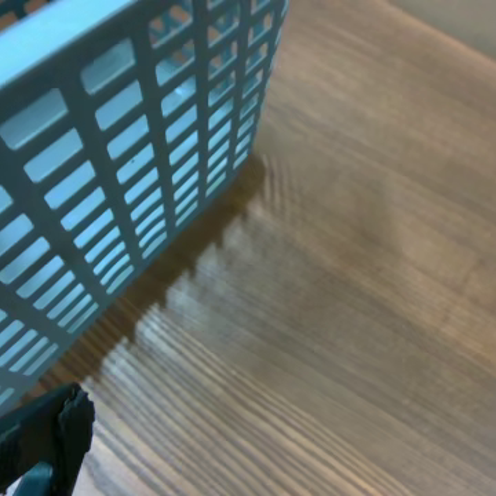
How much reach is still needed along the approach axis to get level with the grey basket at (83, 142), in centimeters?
about 12.0 cm

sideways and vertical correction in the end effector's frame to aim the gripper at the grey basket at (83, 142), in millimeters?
99 mm to the left, 29 mm up

